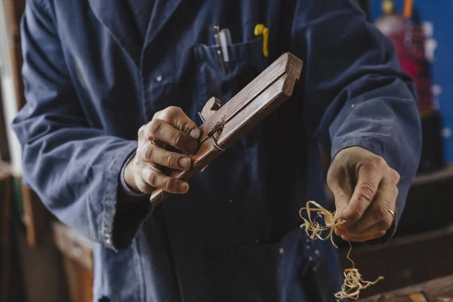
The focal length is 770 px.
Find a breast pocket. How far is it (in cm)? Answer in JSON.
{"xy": [233, 68], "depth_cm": 101.4}
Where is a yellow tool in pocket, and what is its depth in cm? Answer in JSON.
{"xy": [265, 37], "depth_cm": 102.0}
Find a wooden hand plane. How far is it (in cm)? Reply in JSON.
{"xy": [238, 115], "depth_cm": 80.6}
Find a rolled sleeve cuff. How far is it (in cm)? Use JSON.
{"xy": [114, 199], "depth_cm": 97.5}
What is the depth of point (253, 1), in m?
1.01
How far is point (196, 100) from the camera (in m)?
1.03
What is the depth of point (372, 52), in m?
1.03
